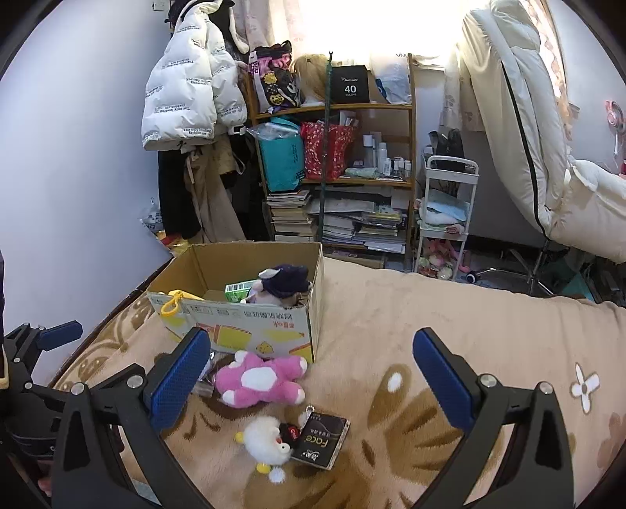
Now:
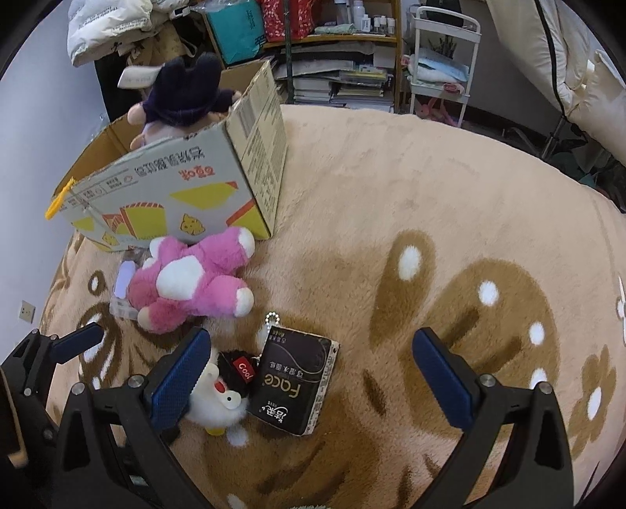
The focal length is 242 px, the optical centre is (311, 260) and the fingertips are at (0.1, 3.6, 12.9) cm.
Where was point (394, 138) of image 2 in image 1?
[397, 298]
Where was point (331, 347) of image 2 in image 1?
[346, 423]
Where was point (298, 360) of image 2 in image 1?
[327, 427]
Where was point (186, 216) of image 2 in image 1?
[264, 342]
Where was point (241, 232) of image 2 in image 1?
[301, 359]
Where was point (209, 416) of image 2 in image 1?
[267, 457]
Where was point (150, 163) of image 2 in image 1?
[257, 312]
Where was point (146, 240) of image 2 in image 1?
[226, 347]
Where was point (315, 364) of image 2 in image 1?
[338, 430]
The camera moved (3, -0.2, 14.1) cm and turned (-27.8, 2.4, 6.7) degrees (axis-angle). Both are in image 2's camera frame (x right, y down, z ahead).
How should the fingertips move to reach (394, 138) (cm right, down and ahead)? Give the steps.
In image 1: (397, 298)
Lens distortion: too large to triangulate
Estimated depth ≈ 25.3 cm
Right of the camera ≈ 10.0 cm
Down from the camera ≈ -14.7 cm
From the fingertips = (right, down, depth) - fingertips = (10.0, -14.7, 25.3) - (0.1, 3.6, 12.9) = (9.9, -18.3, 12.4) cm
Between the fingers? no
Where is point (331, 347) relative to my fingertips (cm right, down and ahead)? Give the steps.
In image 1: (346, 423)
Lens distortion: too large to triangulate
Estimated depth ≈ 13.8 cm
Right of the camera ≈ 1.2 cm
Down from the camera ≈ 5.3 cm
From the fingertips = (right, down, depth) - fingertips = (1.2, 5.3, 13.8) - (0.1, 3.6, 12.9) = (1.1, 1.7, 0.9) cm
Between the fingers? maybe
